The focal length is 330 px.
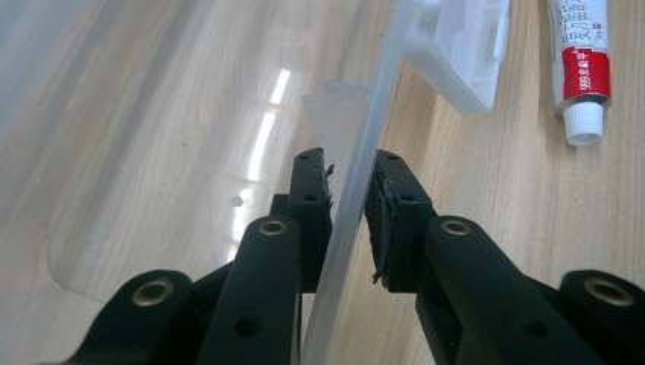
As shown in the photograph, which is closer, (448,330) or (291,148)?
(448,330)

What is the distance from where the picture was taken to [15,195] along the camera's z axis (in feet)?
0.676

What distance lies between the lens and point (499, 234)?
0.520 ft

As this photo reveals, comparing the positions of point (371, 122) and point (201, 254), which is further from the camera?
point (201, 254)

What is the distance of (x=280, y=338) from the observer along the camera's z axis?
1.95 inches

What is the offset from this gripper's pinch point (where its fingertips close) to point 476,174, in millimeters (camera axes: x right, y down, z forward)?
(69, -6, 57)

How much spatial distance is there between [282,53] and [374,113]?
5.38 inches

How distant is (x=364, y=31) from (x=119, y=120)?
16.6 centimetres

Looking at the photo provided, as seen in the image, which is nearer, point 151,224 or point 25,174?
point 151,224

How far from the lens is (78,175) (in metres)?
0.203

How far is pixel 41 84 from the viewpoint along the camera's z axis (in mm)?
230

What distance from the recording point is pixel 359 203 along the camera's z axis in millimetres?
91

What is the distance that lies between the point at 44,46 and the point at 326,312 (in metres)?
0.290

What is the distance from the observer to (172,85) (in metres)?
0.213

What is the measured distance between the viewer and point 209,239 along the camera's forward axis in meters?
0.179

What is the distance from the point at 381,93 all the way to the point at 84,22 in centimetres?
26.1

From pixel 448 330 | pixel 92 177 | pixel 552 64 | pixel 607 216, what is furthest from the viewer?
pixel 92 177

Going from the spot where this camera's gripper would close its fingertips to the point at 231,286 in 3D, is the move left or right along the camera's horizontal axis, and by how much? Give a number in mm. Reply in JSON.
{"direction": "left", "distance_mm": 26}

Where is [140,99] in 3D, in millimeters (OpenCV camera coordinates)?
(-119, -54, 214)

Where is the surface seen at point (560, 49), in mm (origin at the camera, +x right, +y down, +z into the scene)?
(123, -69, 169)

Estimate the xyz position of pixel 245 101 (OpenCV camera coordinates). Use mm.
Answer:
(-47, -50, 202)

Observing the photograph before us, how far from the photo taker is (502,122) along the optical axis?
17.5 cm

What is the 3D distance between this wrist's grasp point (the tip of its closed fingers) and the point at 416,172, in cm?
7.4

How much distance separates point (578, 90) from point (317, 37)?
14.4cm

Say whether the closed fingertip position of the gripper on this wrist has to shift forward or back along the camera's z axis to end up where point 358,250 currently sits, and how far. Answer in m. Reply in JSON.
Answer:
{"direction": "forward", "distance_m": 0.054}

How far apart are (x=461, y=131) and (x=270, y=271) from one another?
0.486 ft

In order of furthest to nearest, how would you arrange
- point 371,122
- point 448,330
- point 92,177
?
point 92,177 > point 371,122 > point 448,330
